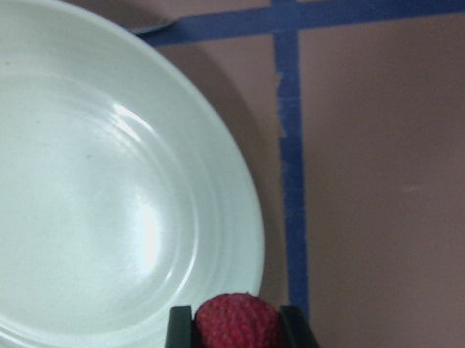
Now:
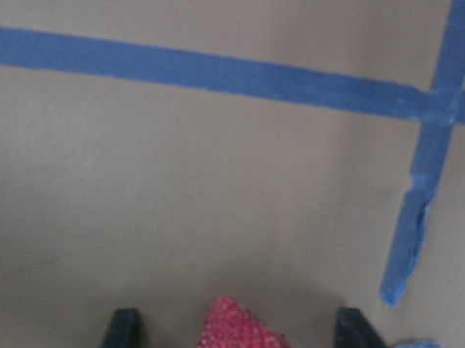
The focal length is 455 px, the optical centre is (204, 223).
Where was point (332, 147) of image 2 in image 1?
out of view
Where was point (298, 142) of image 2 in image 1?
out of view
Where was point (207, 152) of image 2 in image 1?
out of view
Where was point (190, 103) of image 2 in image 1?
out of view
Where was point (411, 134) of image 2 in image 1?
out of view
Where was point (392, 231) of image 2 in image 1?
out of view
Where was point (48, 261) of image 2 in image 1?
out of view
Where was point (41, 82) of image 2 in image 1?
out of view
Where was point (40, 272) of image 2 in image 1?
out of view
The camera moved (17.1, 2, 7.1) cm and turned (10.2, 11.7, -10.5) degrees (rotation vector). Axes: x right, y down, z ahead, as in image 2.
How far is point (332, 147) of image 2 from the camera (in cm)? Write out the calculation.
Same point in image 1: out of view, so can't triangulate
Depth ≈ 13.5 cm
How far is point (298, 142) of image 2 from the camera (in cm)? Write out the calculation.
Same point in image 1: out of view, so can't triangulate
Depth ≈ 13.4 cm
